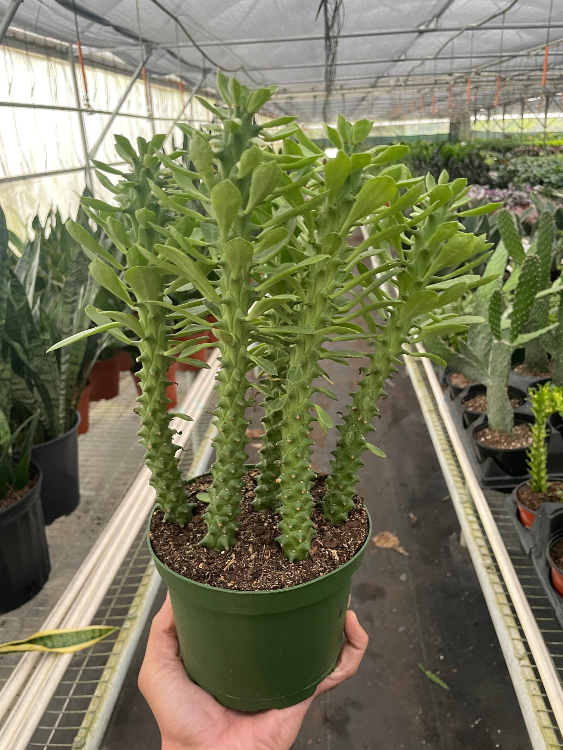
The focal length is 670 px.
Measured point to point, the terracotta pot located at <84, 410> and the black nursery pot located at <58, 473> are 0.31m apart.
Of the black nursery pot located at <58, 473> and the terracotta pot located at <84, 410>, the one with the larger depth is the terracotta pot.
